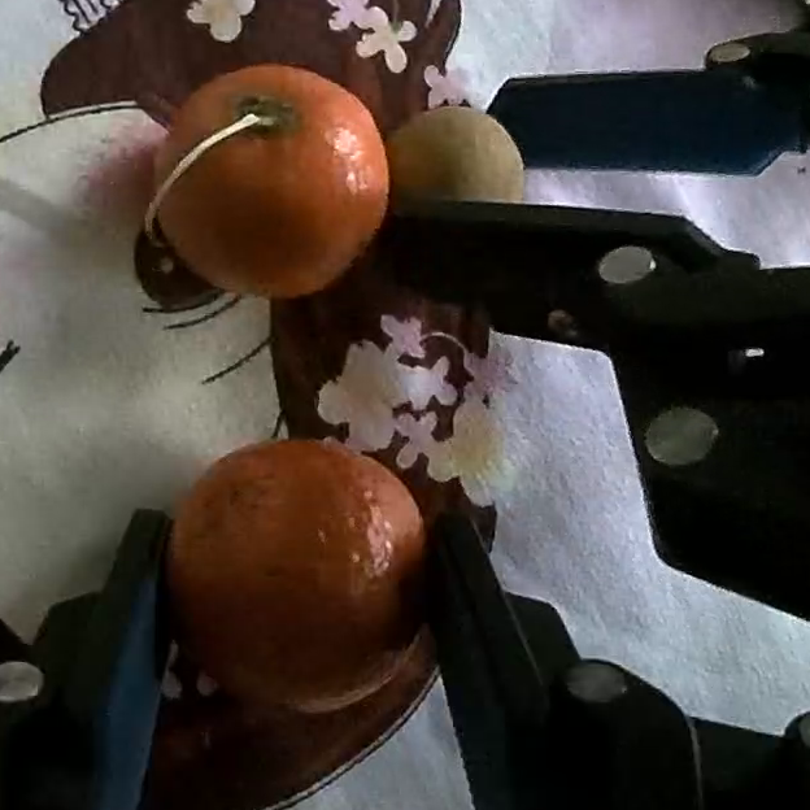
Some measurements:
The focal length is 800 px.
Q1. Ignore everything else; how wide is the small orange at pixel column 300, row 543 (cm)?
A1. 3.5

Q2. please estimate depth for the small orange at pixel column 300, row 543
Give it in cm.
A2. 10.2

